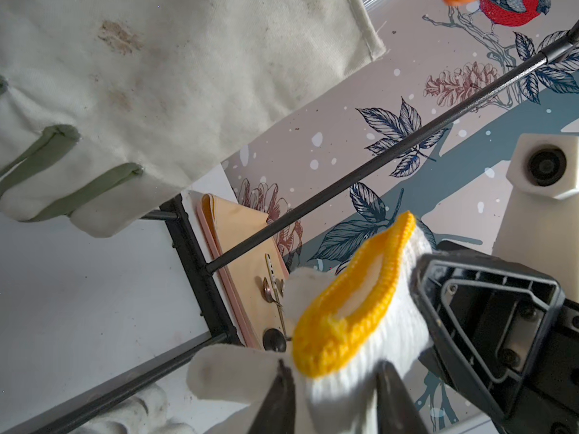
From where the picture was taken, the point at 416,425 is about 2.8 inches away.
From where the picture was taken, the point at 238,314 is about 22.4 inches away.
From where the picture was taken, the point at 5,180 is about 8.8 inches away.
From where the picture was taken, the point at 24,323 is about 12.2 inches away.
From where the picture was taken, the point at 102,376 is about 13.5 inches away.
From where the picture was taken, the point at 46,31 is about 6.4 inches away.
